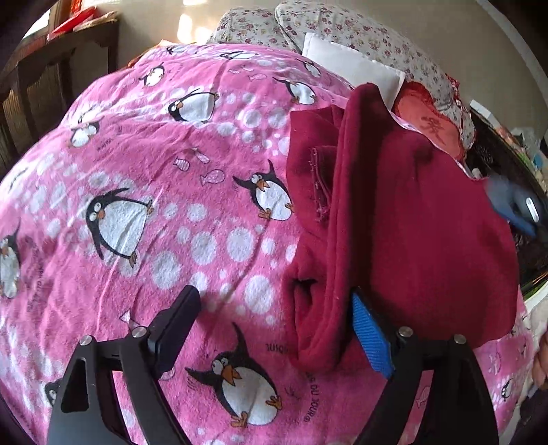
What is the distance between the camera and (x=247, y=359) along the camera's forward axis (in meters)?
0.101

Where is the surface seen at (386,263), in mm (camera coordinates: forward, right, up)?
(119, 72, -21)

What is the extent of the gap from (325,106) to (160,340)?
9.66 inches

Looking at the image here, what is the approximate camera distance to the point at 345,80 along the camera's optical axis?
360 millimetres

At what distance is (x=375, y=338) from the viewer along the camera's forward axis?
72 mm

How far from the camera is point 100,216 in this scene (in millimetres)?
108

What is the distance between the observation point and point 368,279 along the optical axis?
0.115 metres

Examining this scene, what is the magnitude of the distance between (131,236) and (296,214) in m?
0.117

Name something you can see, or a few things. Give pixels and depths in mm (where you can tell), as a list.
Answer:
- dark red garment (410,212)
- pink penguin blanket (154,171): 138 mm

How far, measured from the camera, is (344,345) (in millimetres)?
99

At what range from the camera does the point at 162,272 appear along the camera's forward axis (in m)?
0.113

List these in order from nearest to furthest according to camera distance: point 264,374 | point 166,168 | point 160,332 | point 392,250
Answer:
point 160,332 < point 264,374 < point 392,250 < point 166,168

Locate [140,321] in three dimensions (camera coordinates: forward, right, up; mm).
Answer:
(94, -74, -52)

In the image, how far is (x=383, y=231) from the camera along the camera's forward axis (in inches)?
5.08

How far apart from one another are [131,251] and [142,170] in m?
0.064

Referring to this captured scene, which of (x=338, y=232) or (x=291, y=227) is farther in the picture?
(x=291, y=227)

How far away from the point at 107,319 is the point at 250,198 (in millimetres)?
132
